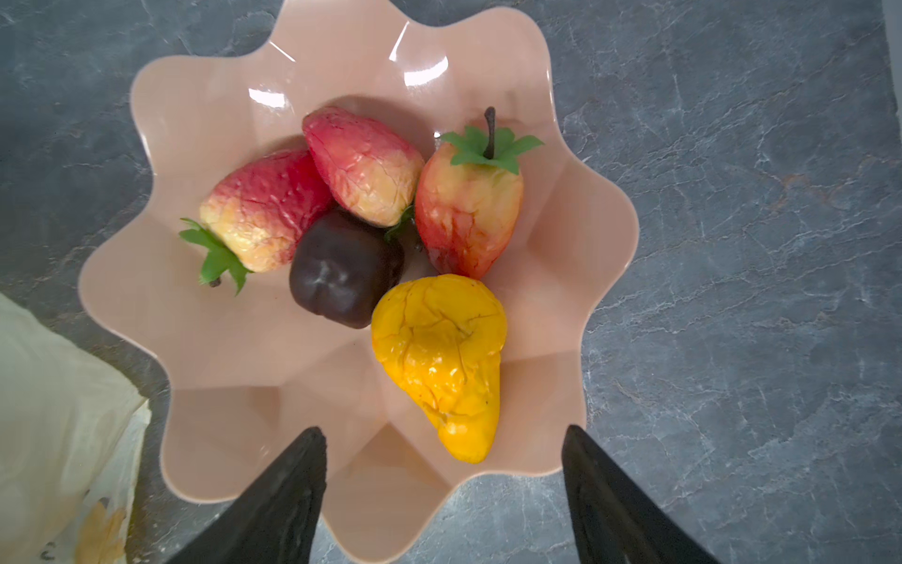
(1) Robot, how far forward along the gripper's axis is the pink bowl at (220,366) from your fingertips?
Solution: About 2.9 inches
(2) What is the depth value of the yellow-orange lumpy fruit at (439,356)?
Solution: About 5.4 inches
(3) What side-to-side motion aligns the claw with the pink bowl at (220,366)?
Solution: Left 5.0 inches
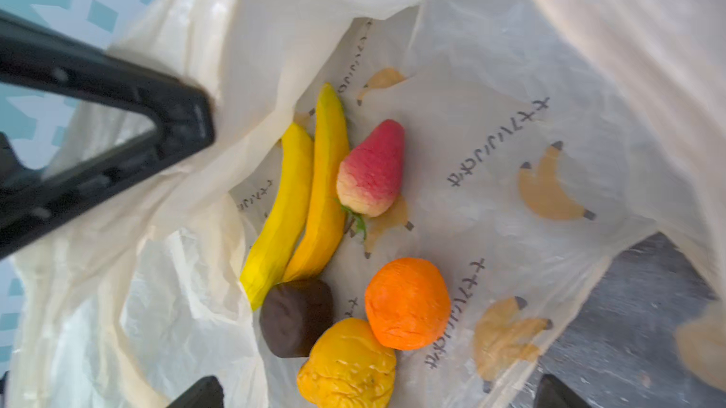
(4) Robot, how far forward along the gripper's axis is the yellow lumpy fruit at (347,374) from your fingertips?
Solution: About 3.2 inches
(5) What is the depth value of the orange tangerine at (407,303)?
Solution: About 8.3 inches
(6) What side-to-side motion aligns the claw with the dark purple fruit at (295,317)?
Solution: Left 2.6 inches
